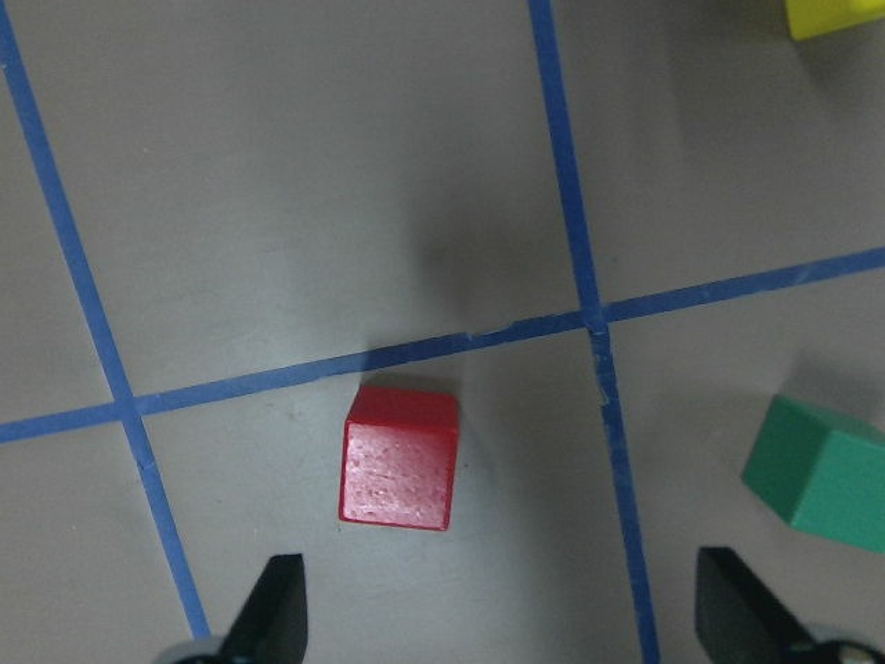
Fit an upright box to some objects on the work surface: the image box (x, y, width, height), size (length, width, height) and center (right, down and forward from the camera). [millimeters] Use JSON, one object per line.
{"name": "red block", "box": [339, 386, 120, 144], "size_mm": [50, 48, 53], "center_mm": [-19, 56, 300]}

